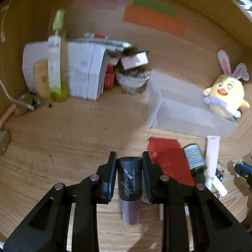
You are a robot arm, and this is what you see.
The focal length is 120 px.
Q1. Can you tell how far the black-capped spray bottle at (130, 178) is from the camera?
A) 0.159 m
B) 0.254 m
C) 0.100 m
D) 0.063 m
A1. C

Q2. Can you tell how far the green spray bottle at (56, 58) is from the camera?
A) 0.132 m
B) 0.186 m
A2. B

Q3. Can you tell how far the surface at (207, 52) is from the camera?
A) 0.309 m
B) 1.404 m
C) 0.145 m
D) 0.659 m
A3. A

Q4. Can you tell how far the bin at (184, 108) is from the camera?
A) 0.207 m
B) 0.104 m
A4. A

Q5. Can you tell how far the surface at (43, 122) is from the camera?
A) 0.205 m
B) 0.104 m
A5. A

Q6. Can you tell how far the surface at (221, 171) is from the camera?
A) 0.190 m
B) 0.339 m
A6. A

